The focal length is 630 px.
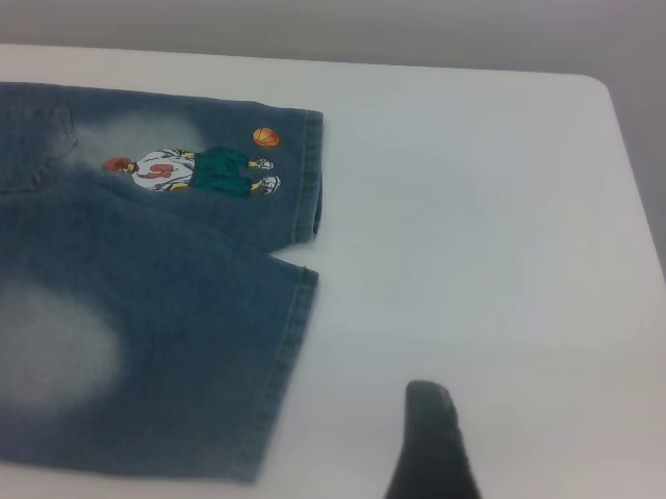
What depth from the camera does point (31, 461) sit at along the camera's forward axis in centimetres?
44.5

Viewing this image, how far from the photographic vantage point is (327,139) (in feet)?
2.176

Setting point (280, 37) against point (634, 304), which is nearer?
point (634, 304)

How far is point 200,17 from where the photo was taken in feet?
2.604

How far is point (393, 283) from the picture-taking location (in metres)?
0.544

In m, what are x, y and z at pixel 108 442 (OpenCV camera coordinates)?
(-0.154, 0.133, 0.451)

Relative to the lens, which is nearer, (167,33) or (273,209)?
(273,209)

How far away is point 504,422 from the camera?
46.4 centimetres

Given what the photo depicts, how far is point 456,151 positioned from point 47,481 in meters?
0.467

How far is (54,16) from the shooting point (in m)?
0.818

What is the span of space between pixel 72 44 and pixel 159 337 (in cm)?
52.8

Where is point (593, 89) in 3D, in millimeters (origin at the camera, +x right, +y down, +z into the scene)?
(293, -183, 705)

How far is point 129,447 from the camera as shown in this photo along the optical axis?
0.449m

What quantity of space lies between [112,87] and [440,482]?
0.720 metres

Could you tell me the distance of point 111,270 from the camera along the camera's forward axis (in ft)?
1.747

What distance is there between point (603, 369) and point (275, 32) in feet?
1.807

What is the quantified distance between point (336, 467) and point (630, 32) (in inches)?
23.95

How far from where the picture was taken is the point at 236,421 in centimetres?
46.2

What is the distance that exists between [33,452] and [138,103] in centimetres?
37.6

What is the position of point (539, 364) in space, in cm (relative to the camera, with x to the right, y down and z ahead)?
(16.4, 8.5, 49.3)

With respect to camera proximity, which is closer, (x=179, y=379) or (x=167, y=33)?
(x=179, y=379)
